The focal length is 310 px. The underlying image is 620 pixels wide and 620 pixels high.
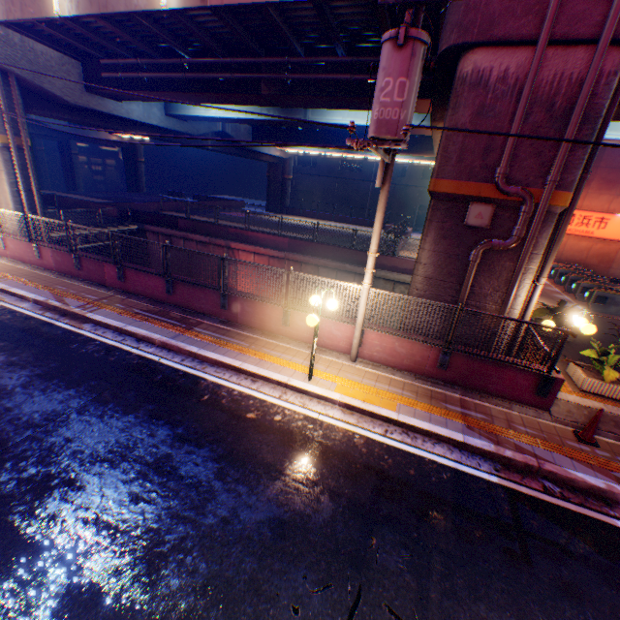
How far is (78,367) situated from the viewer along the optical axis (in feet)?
25.3

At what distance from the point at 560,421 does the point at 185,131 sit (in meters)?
27.0

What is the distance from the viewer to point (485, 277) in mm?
8625

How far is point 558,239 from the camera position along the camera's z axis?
8117 millimetres

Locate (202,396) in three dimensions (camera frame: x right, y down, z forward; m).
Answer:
(-2.50, 2.02, 7.23)

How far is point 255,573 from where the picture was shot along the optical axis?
162 inches

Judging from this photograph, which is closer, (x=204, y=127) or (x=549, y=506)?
(x=549, y=506)

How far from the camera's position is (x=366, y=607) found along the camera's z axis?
3.91 metres

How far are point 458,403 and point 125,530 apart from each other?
23.6 ft

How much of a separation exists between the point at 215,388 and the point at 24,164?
16.7 metres

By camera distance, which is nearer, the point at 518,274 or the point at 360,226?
the point at 518,274

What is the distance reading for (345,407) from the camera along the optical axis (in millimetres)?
7332

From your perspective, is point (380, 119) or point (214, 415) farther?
point (214, 415)

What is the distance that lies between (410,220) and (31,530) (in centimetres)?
5007

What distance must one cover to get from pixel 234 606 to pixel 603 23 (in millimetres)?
11906

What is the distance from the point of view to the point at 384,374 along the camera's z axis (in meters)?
8.55

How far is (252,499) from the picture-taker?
16.6 ft

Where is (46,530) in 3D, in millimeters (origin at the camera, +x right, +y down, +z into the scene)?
(-3682, 3074, 4324)

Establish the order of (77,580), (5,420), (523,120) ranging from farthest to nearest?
(523,120) → (5,420) → (77,580)

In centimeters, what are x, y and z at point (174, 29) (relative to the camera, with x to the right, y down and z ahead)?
(-518, -1074, 1188)

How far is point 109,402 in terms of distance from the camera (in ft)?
22.1

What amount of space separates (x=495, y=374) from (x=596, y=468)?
8.18ft

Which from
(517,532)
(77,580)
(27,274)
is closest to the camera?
(77,580)
